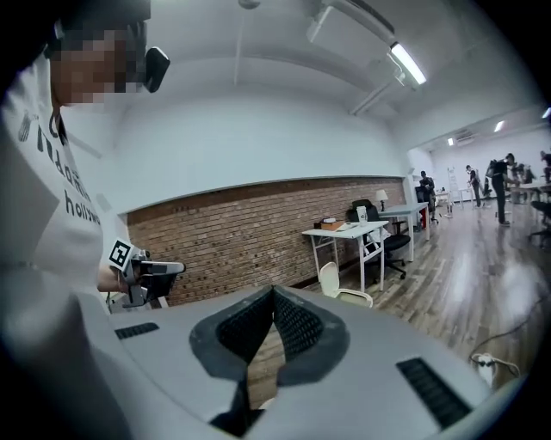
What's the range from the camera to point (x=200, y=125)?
1227 millimeters
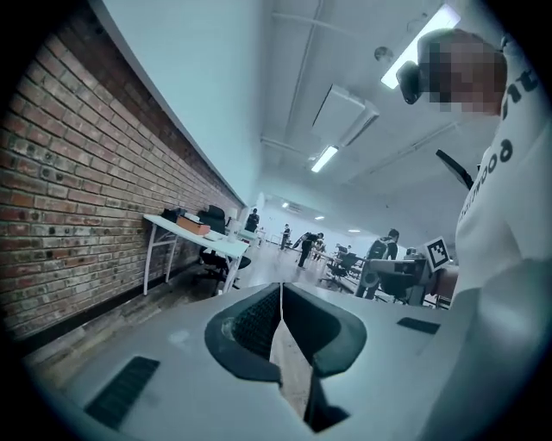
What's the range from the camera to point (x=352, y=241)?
4377 millimeters
